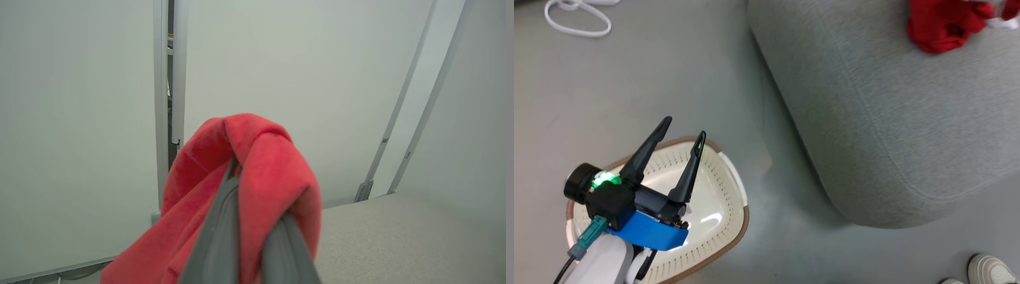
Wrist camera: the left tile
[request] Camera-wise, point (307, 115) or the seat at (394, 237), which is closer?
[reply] the seat at (394, 237)
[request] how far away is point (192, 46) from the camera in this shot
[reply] about 49.4 centimetres
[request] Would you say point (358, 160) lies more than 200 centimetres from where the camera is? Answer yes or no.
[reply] no
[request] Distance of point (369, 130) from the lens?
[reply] about 96.4 centimetres
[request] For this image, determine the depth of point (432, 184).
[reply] about 85.2 centimetres
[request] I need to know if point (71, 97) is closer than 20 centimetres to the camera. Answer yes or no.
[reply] no
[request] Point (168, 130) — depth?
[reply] about 55.8 centimetres
